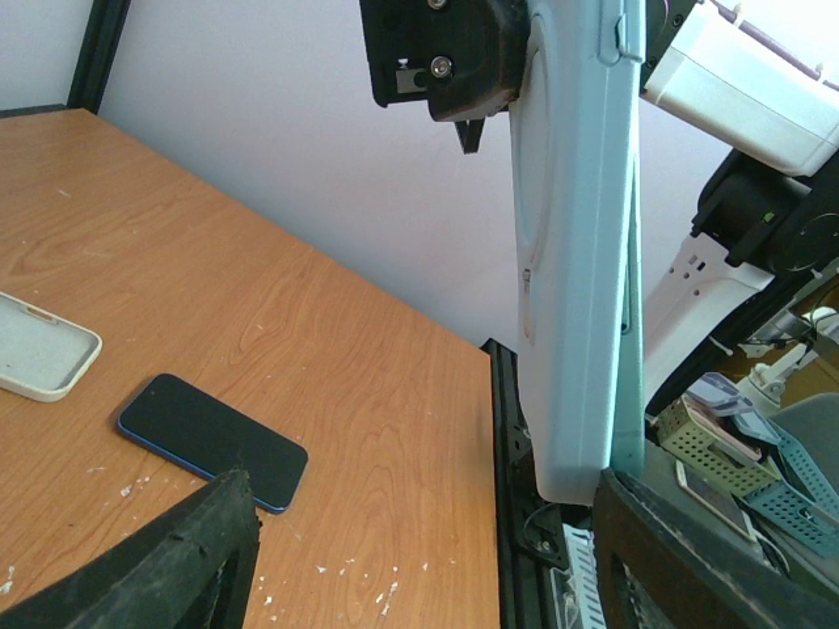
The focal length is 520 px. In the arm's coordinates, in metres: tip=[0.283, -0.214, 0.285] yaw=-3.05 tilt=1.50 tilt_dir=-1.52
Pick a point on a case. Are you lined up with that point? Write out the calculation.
Case: at (47, 353)
Going straight down, the gripper lands: below the image
Error right in the image ≈ -0.179 m
Error up in the image ≈ 0.259 m
Image right, in the arm's axes = (cos(yaw), sin(yaw)) = (cos(-3.05), sin(-3.05)) = (-0.996, -0.091)
Image up, in the arm's axes = (-sin(yaw), cos(yaw)) = (0.091, -0.996)
Move = error right * image right + error up * image up = -0.179 * (-0.996, -0.091) + 0.259 * (0.091, -0.996) = (0.202, -0.242) m
New position = tip + move = (0.283, -0.214) + (0.202, -0.242) = (0.485, -0.456) m
Distance to move = sqrt(0.202^2 + (-0.242)^2) = 0.315 m
Lined up (within 0.02 m)? 0.315 >= 0.02, so no
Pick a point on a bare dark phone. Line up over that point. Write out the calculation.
Bare dark phone: at (188, 426)
Going straight down, the gripper lands: below the image
Error right in the image ≈ -0.060 m
Error up in the image ≈ 0.244 m
Image right, in the arm's axes = (cos(yaw), sin(yaw)) = (cos(-3.05), sin(-3.05)) = (-0.996, -0.091)
Image up, in the arm's axes = (-sin(yaw), cos(yaw)) = (0.091, -0.996)
Move = error right * image right + error up * image up = -0.060 * (-0.996, -0.091) + 0.244 * (0.091, -0.996) = (0.082, -0.238) m
New position = tip + move = (0.283, -0.214) + (0.082, -0.238) = (0.365, -0.452) m
Distance to move = sqrt(0.082^2 + (-0.238)^2) = 0.252 m
Lined up already (within 0.02 m)? 0.252 >= 0.02, so no
